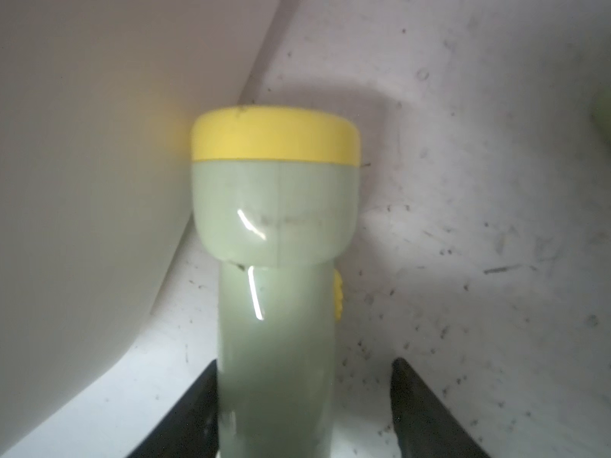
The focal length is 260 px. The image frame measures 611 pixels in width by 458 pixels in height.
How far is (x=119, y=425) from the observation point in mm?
124

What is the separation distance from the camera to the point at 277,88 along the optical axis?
3.75 inches

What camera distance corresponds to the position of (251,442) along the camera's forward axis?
6.8cm

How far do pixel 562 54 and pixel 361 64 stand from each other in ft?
0.203

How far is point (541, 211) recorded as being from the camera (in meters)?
0.084

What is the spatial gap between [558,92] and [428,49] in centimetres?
4.2

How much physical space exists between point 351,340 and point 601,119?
10.4 cm

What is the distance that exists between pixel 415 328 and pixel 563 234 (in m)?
0.056

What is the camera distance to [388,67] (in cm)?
8.8

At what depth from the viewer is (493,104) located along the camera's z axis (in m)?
0.083

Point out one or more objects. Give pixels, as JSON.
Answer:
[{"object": "pale green flashlight", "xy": [275, 221]}]

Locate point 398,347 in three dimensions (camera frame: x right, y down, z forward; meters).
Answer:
(0.035, 0.041, 0.096)

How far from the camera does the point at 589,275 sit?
0.083 meters

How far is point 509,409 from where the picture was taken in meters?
0.091

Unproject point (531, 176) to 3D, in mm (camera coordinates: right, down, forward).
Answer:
(74, -16, 83)
